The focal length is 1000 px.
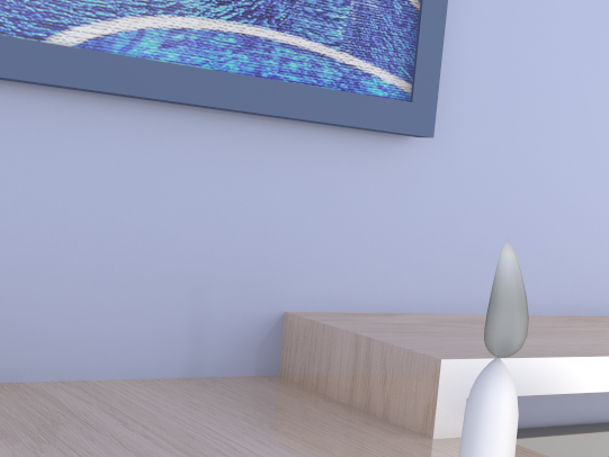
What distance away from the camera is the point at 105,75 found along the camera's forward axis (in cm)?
158

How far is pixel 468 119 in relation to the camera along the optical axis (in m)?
2.06

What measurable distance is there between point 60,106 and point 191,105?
21cm

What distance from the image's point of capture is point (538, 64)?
7.06ft

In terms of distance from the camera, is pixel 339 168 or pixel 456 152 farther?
pixel 456 152

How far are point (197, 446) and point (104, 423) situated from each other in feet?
0.52

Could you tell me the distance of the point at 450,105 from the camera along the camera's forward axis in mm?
2035

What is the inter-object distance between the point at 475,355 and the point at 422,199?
53cm

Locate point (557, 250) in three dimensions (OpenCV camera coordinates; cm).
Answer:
(57, 5, 223)

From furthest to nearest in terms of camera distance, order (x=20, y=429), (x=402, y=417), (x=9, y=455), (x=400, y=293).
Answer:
(x=400, y=293) > (x=402, y=417) > (x=20, y=429) > (x=9, y=455)

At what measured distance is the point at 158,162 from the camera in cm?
171

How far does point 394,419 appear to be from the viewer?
61.7 inches

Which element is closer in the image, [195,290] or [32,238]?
[32,238]

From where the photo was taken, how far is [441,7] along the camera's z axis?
191 cm

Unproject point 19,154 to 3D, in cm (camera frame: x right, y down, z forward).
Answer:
(-45, -12, 159)

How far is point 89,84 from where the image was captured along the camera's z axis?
1.56m

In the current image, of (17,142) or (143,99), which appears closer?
(17,142)

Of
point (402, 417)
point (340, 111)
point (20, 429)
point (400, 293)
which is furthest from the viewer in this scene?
point (400, 293)

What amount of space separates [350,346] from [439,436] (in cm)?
25

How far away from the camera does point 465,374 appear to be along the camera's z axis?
151 cm

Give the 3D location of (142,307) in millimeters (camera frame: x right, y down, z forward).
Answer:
(-278, 137, 1717)

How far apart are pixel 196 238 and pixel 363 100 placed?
0.40 metres

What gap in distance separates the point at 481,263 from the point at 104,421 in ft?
3.23
